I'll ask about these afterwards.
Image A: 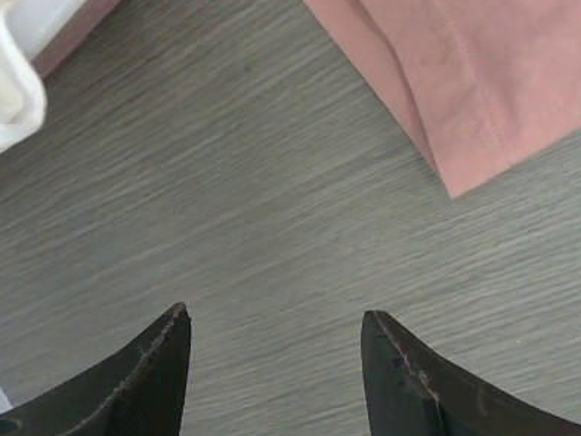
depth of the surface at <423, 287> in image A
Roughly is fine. About 259 mm.
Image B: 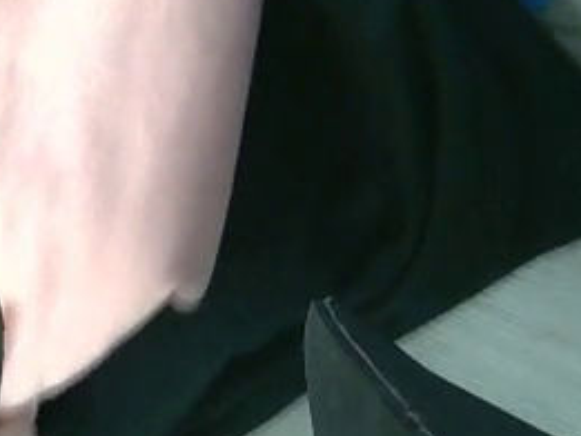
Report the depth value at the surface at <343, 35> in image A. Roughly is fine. About 240 mm.
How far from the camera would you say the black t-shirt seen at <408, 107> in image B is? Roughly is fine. About 207 mm.
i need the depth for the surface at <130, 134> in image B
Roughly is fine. About 204 mm.
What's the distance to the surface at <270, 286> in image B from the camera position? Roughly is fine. About 243 mm.
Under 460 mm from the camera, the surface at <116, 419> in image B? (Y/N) Y.
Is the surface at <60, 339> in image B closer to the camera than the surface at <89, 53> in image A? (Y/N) Y.
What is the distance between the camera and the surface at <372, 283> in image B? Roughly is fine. About 227 mm.
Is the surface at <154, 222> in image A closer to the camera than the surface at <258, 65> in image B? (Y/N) N.
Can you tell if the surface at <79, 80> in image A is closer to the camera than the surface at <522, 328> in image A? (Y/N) N.
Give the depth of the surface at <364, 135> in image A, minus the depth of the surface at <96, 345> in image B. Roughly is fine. 43 mm.
